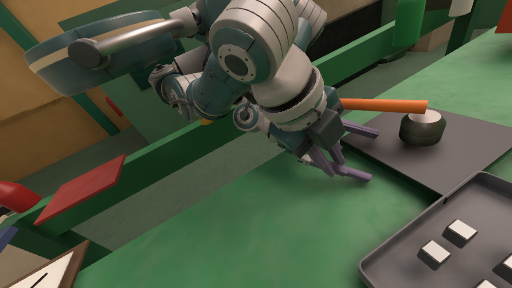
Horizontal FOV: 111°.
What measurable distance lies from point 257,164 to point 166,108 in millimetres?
1749

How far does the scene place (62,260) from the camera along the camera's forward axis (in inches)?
14.77

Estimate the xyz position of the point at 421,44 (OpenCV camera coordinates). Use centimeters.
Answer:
(211.3, -127.0, 229.9)

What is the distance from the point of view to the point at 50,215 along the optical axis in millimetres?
531

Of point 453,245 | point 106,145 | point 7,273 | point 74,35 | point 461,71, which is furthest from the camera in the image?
point 106,145

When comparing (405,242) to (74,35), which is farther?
(74,35)

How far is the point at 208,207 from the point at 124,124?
449.7 cm

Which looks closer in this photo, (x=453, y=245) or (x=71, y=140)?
(x=453, y=245)

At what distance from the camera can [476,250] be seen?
202mm

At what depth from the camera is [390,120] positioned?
367mm

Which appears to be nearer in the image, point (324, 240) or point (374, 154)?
point (324, 240)

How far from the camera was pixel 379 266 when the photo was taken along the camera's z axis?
0.218 m

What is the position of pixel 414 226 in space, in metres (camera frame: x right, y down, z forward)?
(0.205, 0.107, 0.233)

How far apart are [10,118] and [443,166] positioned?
5363 millimetres

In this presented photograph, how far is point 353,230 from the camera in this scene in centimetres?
25.9

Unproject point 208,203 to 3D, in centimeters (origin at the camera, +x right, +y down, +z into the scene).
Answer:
(-10.2, 12.7, 38.5)

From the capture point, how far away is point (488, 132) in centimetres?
28.1

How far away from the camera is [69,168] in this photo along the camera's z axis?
3177 mm

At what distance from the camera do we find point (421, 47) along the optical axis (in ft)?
7.592

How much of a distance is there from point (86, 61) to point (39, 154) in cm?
521.7

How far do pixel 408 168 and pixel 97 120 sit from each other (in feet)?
15.633

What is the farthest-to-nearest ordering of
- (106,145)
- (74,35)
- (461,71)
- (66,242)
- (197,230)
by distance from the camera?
(106,145)
(66,242)
(461,71)
(197,230)
(74,35)

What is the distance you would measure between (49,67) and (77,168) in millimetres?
3940
